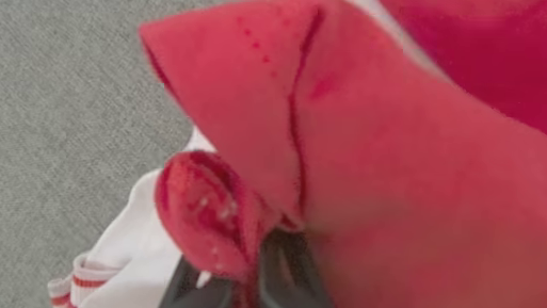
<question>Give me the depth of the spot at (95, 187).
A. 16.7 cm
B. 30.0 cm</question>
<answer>A.</answer>
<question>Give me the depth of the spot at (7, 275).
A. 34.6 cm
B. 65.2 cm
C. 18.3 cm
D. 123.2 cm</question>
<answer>C.</answer>
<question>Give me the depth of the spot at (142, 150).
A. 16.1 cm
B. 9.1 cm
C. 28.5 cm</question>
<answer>A.</answer>
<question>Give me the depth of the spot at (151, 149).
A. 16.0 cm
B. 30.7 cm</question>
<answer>A.</answer>
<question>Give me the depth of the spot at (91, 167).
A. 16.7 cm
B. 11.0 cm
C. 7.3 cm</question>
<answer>A.</answer>
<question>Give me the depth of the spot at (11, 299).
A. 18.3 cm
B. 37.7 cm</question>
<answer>A.</answer>
